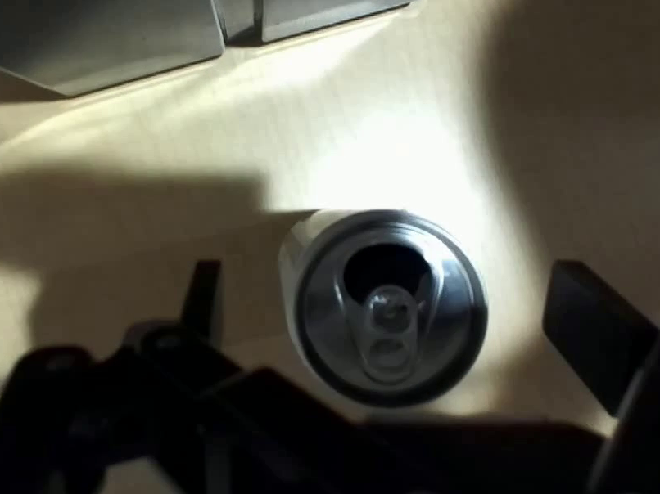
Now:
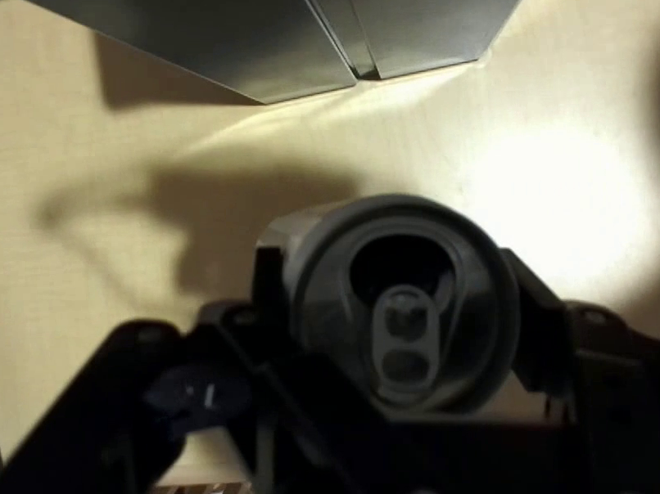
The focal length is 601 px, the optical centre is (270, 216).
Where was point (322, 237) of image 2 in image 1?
moved
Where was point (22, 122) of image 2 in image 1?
out of view
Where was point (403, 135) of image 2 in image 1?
[306, 131]
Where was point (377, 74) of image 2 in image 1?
[257, 37]
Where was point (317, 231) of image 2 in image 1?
moved
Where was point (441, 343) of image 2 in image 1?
moved
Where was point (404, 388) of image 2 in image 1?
moved
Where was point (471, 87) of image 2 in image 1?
[401, 48]
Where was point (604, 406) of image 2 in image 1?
on the gripper
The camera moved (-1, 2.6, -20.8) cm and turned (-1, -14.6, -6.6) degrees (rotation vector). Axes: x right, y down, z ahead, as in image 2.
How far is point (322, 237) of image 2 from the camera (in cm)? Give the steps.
Match in image 1: it moved, so can't triangulate
Depth ≈ 14.5 cm
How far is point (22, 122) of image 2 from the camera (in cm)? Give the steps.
Match in image 1: out of view, so can't triangulate
Depth ≈ 58.4 cm
